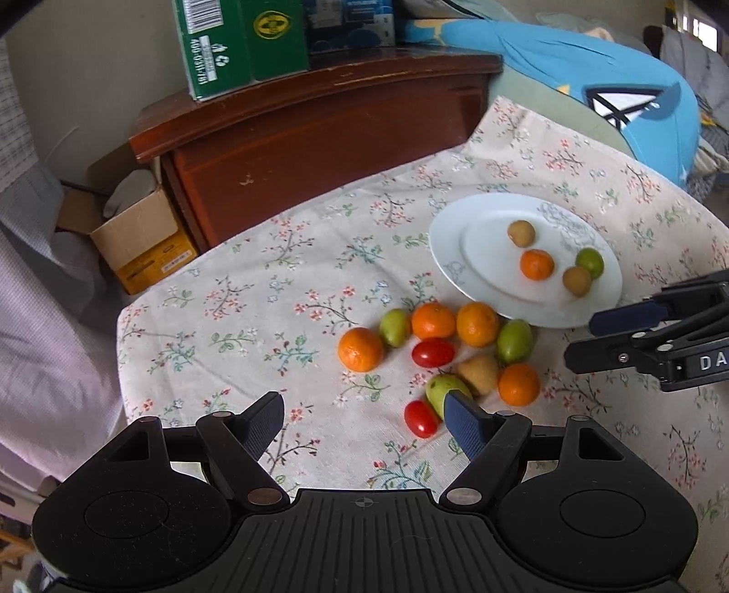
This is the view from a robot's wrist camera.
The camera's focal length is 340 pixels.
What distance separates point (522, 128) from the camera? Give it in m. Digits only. 0.403
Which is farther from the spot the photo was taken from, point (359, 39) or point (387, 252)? point (359, 39)
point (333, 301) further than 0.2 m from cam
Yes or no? yes
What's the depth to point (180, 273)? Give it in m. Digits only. 0.328
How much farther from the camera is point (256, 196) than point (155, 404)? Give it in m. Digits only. 0.106
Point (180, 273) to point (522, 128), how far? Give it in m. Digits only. 0.492
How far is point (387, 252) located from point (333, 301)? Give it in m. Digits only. 0.079
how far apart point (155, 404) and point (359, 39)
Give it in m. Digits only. 0.606
